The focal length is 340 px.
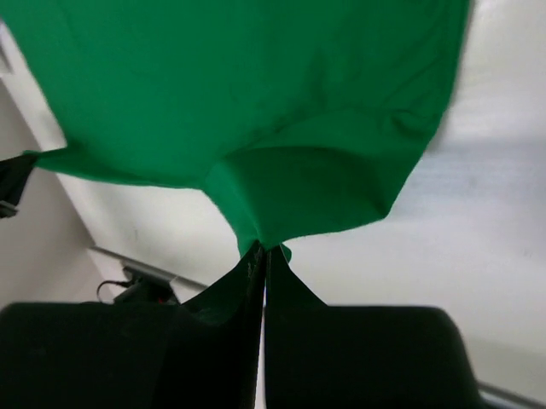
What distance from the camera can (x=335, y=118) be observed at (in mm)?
204

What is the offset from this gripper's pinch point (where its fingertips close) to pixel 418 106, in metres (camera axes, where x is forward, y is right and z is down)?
(0.028, 0.079, -0.070)

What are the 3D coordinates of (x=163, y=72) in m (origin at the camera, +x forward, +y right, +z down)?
(0.294, -0.104, -0.114)

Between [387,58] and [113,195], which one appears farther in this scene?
[113,195]

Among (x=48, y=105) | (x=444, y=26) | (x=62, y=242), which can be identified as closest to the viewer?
(x=444, y=26)

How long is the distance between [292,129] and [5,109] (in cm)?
73.3

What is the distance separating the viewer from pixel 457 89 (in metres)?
0.17

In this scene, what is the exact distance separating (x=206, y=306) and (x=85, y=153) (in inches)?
20.10

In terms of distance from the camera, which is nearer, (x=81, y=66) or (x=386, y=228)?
(x=386, y=228)

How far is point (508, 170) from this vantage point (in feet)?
0.56

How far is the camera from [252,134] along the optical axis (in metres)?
0.26

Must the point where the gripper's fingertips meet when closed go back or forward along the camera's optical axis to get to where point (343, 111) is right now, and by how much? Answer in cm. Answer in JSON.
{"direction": "forward", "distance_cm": 5.2}

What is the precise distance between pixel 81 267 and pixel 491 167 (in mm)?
874

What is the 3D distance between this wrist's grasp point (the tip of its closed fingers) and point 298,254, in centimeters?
16.5

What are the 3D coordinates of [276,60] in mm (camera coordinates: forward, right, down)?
(213, -2, -91)

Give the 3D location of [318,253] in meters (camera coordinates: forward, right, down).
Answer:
(0.291, 0.033, 0.045)

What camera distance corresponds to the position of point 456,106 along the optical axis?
0.17 m

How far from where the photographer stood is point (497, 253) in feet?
0.63

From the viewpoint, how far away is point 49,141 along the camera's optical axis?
62.5 cm

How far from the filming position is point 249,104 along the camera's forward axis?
0.814ft

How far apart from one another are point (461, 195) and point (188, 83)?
8.82 inches

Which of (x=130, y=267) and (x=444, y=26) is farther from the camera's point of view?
(x=130, y=267)

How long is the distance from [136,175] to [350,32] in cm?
34.0

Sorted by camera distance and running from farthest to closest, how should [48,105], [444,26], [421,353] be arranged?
[48,105]
[444,26]
[421,353]

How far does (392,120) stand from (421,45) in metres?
0.04

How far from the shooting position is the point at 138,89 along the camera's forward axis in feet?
1.09

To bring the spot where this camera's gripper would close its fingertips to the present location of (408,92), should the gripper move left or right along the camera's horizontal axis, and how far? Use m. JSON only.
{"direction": "right", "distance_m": 0.073}
